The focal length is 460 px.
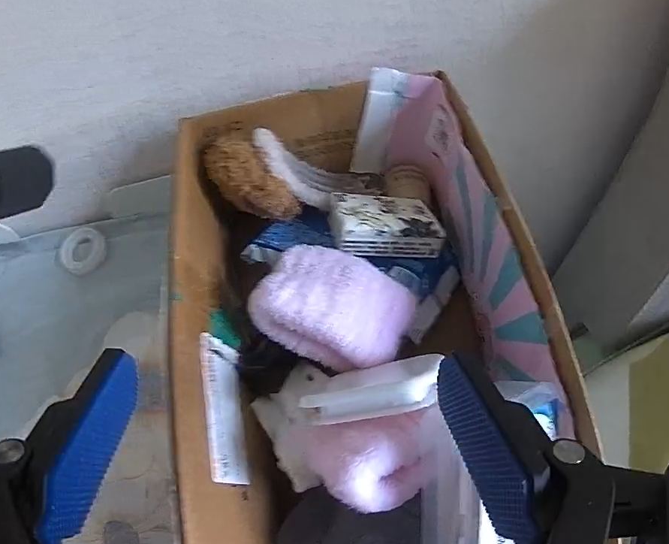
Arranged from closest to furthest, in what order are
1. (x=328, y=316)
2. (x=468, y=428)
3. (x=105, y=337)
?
(x=468, y=428)
(x=328, y=316)
(x=105, y=337)

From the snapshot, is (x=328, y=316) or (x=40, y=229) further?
(x=40, y=229)

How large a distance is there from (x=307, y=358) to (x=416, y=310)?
6.5 cm

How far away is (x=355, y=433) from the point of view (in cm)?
17.6

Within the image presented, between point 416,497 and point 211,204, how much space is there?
20.0 cm

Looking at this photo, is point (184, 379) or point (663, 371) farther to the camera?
point (663, 371)

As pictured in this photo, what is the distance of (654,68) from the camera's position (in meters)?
0.293

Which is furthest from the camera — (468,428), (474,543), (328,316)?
(328,316)

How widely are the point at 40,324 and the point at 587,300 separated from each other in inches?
21.02

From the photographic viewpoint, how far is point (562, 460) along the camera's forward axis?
75 mm

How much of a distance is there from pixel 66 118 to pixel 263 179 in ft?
0.478

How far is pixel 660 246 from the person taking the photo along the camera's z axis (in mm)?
320

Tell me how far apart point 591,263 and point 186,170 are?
40.2 centimetres

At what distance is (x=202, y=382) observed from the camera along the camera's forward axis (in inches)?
7.84

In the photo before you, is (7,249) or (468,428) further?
(7,249)

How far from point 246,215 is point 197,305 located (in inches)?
3.92

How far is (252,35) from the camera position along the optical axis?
0.806ft

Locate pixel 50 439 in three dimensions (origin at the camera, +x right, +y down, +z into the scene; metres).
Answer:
(-0.053, 0.034, 0.072)

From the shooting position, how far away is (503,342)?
0.231m

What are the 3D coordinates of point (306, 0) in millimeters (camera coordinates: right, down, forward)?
(-13, -155, 232)

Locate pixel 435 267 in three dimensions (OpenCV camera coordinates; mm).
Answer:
(62, -2, 277)

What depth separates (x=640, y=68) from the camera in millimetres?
293

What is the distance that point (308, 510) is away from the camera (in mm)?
205
